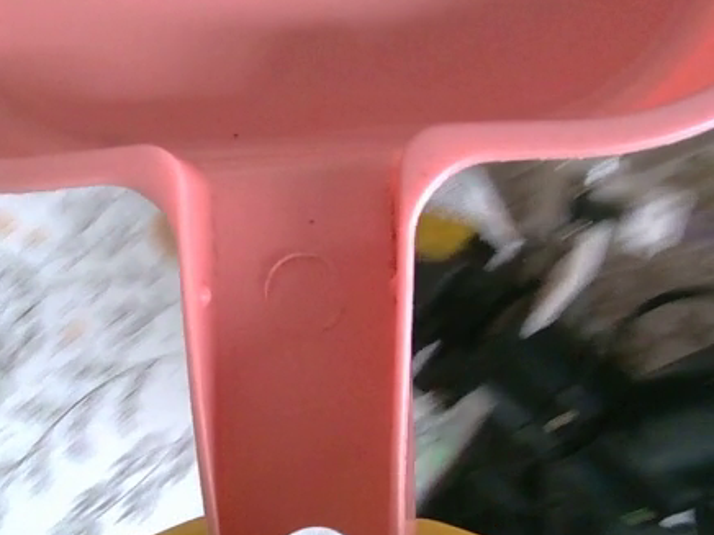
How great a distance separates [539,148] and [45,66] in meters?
0.07

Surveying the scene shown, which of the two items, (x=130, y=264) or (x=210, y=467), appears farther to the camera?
(x=130, y=264)

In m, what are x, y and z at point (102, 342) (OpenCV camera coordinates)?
(-0.142, 0.042, 0.343)

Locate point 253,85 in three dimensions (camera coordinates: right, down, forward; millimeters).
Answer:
(-16, -28, 98)

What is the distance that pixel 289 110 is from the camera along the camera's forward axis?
3.88 inches

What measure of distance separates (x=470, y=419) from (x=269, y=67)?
0.49 meters

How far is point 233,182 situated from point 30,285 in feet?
1.00

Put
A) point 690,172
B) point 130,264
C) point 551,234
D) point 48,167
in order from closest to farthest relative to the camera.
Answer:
point 48,167 < point 551,234 < point 130,264 < point 690,172

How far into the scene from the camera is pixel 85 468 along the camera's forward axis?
12.43 inches

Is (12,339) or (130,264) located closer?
(12,339)

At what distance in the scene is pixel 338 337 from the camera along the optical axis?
70mm

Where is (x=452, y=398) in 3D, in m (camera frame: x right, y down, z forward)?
(0.043, 0.060, 0.290)

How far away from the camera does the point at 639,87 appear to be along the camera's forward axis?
0.316 feet

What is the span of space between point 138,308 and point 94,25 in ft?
0.94

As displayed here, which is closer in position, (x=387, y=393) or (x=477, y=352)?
(x=387, y=393)

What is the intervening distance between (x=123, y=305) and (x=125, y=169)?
31.9 cm

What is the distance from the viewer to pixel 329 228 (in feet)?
0.23

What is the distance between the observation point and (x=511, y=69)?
0.10m

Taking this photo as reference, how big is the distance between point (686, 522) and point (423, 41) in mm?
269

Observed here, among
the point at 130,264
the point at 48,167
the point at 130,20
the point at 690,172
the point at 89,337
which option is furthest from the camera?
the point at 690,172

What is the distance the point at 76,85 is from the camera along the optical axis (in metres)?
0.10

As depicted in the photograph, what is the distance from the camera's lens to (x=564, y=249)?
10.79 inches

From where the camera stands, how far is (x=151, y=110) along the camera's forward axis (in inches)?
3.82
